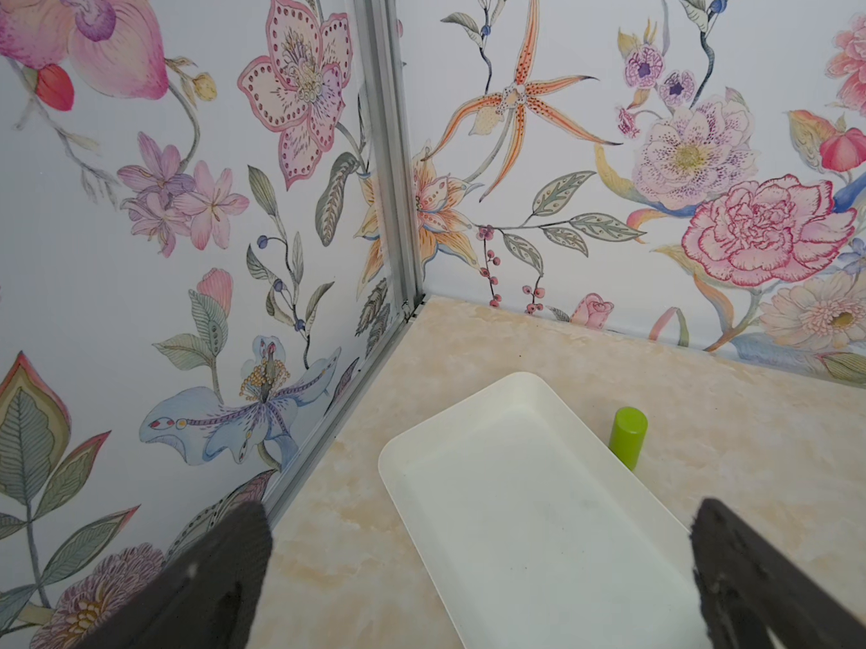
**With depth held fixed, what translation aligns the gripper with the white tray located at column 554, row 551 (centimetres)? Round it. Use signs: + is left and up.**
-6, -27

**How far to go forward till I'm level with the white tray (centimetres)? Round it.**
17

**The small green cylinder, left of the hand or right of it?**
right

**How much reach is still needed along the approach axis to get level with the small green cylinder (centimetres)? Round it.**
23

